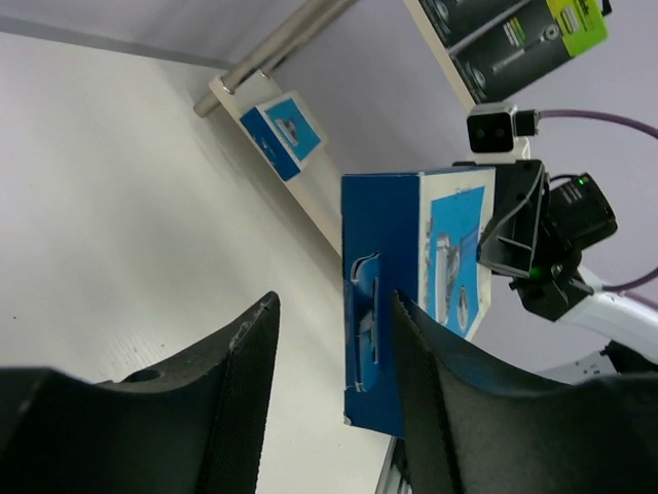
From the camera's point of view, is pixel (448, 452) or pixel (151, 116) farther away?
pixel (151, 116)
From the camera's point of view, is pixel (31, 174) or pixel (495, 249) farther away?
pixel (31, 174)
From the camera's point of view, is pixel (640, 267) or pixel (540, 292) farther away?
pixel (640, 267)
